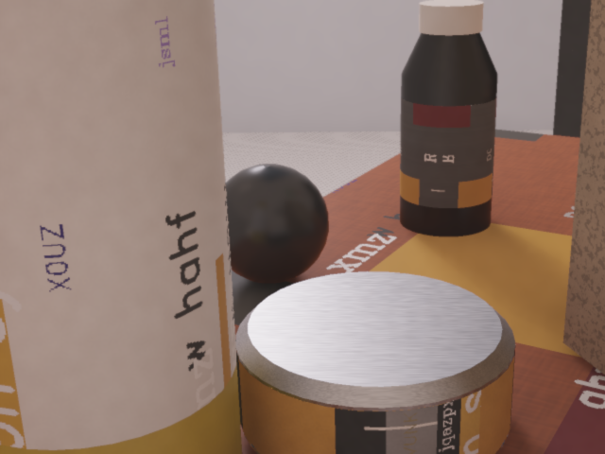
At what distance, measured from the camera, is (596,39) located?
276mm

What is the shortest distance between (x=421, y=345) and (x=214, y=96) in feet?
0.320

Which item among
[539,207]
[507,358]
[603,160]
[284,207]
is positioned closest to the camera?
[507,358]

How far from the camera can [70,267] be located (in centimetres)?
18.5

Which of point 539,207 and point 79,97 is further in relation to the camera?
point 539,207

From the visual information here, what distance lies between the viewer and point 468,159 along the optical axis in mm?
415

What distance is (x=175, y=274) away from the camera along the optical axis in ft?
0.649

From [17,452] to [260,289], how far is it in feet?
0.600

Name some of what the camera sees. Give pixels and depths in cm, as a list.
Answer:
- can (374,368): 24.0 cm
- bottle (448,123): 40.9 cm

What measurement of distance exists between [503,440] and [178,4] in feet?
0.513

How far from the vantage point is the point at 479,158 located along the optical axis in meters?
0.418

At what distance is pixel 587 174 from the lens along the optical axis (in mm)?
289

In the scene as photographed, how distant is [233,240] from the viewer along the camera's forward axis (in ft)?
1.172

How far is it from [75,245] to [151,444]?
54 millimetres

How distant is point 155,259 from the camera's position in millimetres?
193

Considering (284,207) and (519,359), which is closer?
(519,359)

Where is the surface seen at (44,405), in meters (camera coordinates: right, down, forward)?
(-0.058, 0.040, 0.195)

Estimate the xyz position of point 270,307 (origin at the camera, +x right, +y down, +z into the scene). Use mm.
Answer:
(-10, 26, 278)
